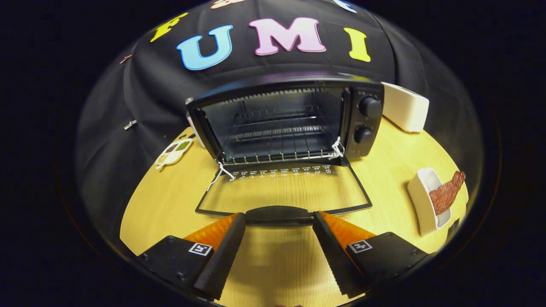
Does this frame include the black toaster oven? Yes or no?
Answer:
yes
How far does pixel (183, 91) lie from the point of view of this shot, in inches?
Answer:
21.6 inches from the camera.
